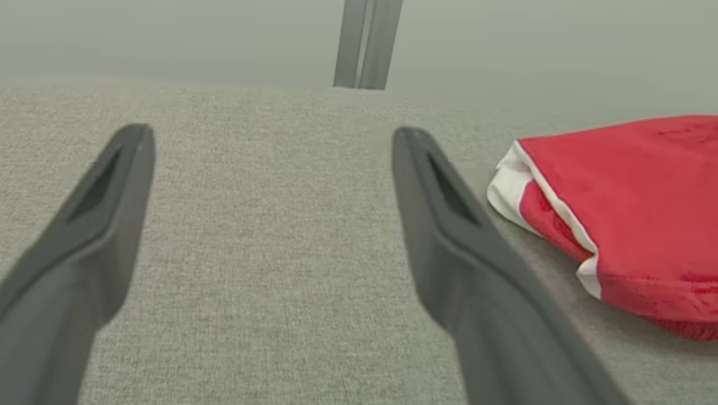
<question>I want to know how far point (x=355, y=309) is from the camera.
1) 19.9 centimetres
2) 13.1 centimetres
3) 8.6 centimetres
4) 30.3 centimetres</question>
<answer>4</answer>
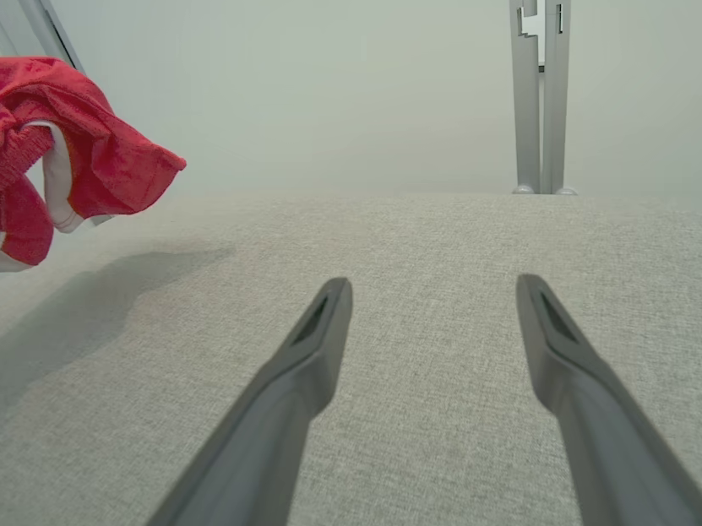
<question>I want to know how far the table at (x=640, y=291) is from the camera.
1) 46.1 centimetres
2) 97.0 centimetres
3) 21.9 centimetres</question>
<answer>3</answer>
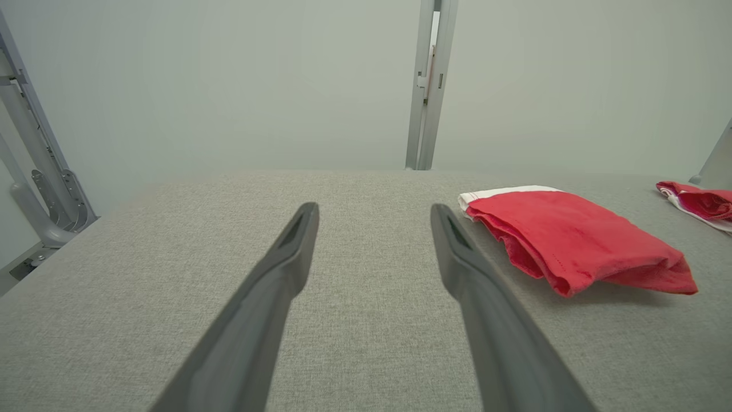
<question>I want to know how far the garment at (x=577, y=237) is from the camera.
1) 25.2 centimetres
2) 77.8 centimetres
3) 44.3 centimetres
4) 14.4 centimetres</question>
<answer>1</answer>
